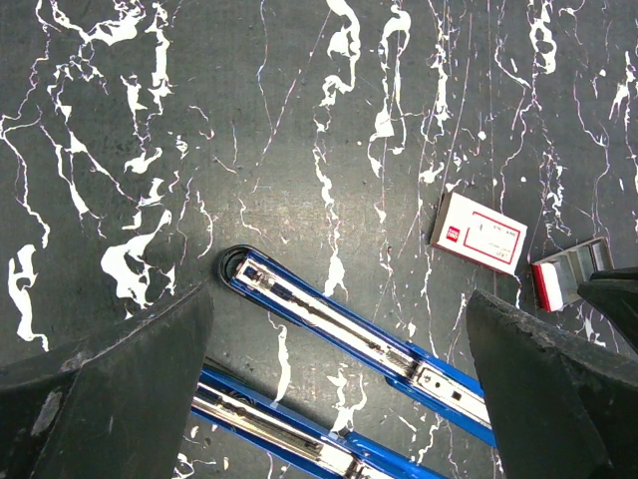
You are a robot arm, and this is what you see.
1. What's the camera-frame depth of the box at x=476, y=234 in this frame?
0.308 m from the camera.
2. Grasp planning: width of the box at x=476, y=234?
Around 0.039 m, I'd say.
